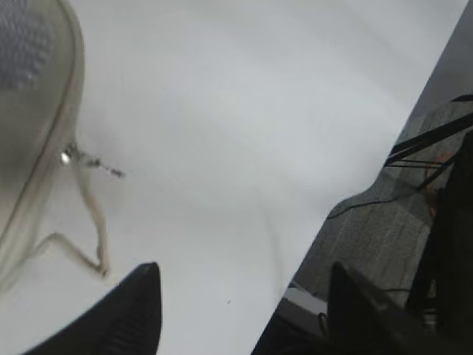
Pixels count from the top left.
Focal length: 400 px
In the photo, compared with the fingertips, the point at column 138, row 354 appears lower.
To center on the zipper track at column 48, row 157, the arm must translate left.
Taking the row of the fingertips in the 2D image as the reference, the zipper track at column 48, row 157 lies above it.
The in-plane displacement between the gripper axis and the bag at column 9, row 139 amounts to 87 mm to the left and 37 mm up.
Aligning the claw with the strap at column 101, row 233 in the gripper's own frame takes 100 mm to the left and 62 mm down.
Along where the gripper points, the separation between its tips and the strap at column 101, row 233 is 155 mm.
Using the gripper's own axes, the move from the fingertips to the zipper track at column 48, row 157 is 75 mm to the left, 29 mm up and 46 mm forward.
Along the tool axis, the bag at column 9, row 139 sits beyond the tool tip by 45 mm.
